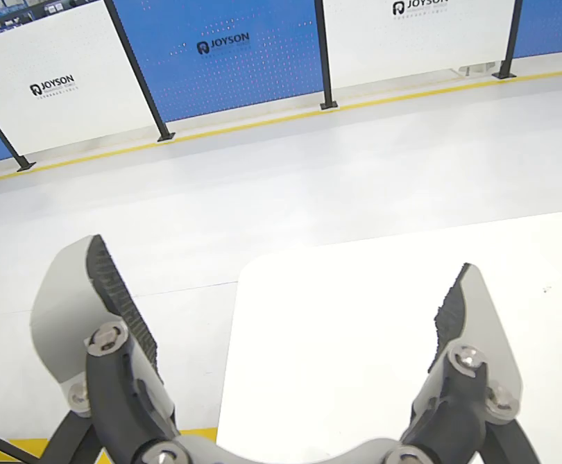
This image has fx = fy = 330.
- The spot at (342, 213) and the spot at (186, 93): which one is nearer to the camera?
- The spot at (342, 213), I think.
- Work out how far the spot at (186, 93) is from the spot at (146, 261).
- My estimate is 1.72 m.
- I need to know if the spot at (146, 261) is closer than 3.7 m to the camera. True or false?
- true
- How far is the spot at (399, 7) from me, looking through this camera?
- It's about 2.46 m away.
